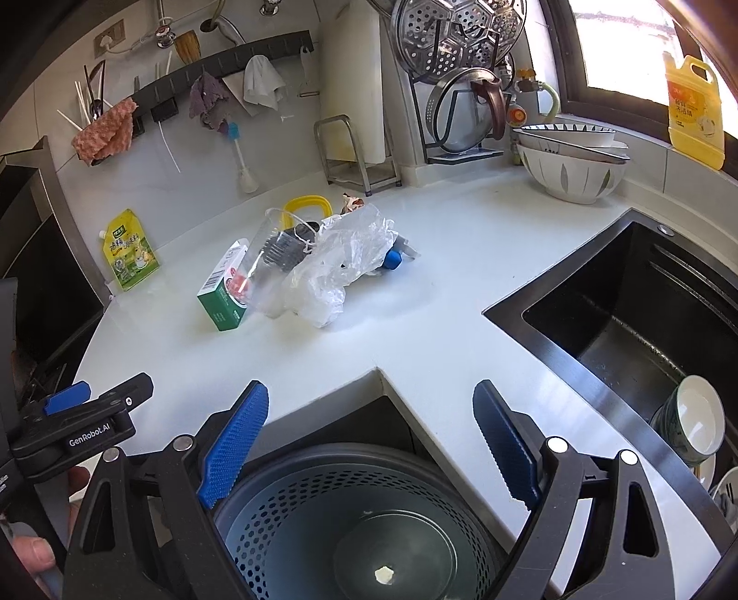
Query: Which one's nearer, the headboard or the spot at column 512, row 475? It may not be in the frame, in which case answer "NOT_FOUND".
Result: NOT_FOUND
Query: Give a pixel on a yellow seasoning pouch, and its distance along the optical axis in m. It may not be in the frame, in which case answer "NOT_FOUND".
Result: column 132, row 252, 0.492 meters
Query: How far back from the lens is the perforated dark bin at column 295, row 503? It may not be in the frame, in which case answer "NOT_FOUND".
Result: Roughly 0.253 meters.
